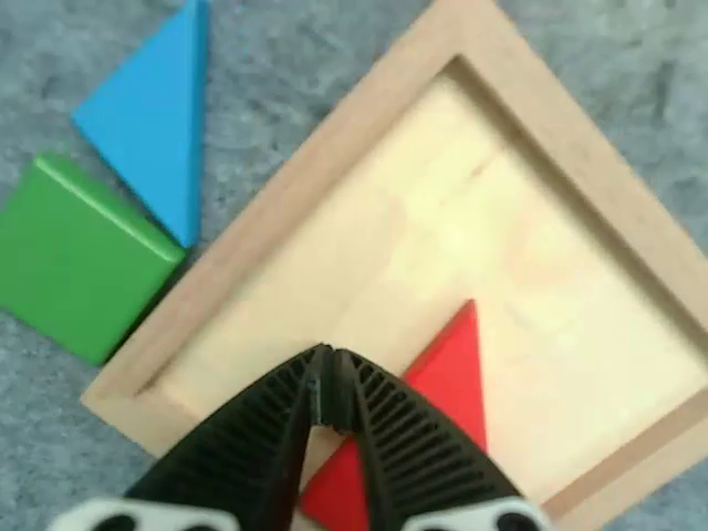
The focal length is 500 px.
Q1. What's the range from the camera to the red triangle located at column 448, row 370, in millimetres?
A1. 110

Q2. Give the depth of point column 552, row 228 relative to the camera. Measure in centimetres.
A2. 10.7

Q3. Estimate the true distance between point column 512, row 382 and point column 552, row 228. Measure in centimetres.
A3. 3.9

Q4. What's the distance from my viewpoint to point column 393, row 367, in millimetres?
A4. 120

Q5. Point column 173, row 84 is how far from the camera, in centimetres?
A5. 9.4

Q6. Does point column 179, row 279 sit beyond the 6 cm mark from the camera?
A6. yes

